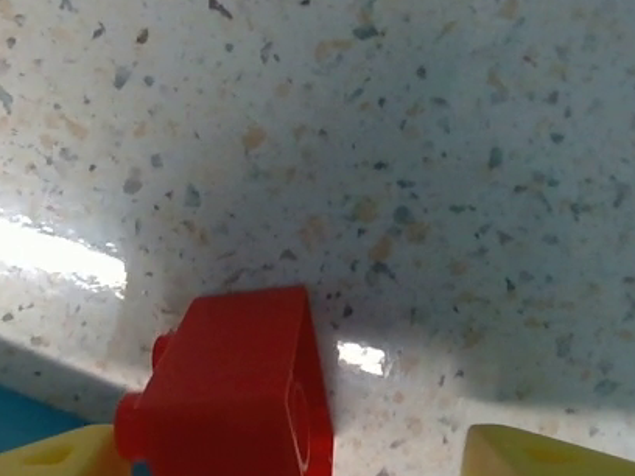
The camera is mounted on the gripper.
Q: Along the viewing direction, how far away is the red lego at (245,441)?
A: Approximately 7.4 cm
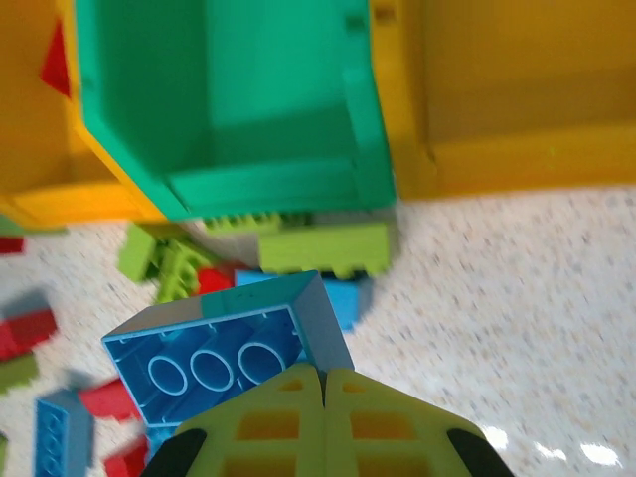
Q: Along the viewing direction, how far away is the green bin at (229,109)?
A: Approximately 22.0 cm
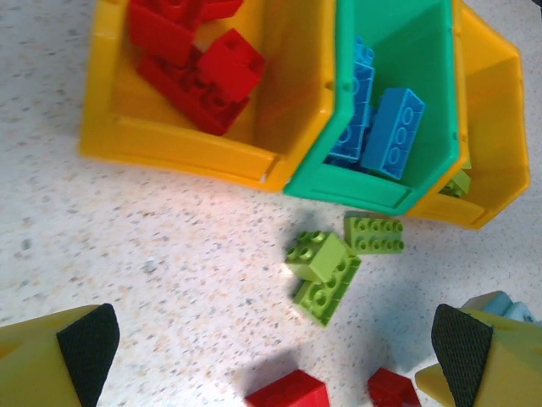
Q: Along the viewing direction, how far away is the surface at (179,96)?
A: Approximately 20.0 cm
